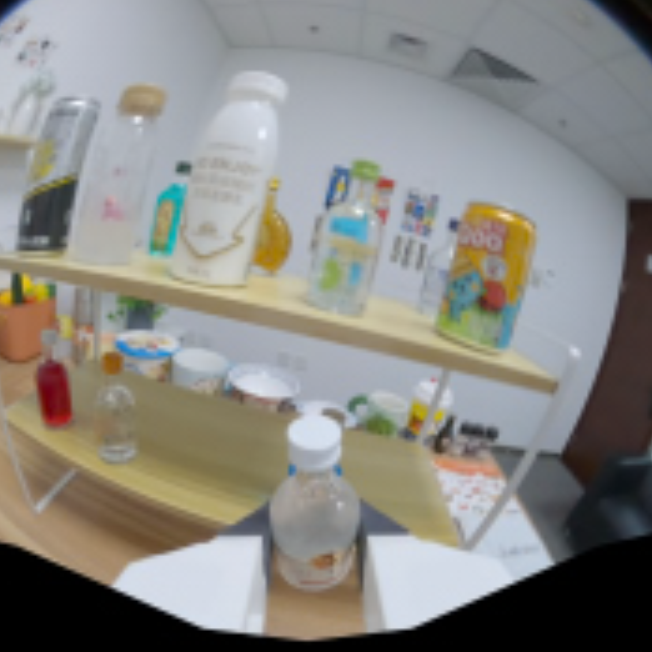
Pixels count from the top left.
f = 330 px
When the amber bottle at 275,226 and pixel 320,69 are compared by camera distance, the farther is pixel 320,69.
Relative to the camera, the red bottle at 58,387 sits at a depth of 22.1 cm.
The distance from the colourful can at 489,275 to the small blue bottle at 170,215 is 27.7 cm.
From the lens, pixel 207,533 is about 33.9 cm away.
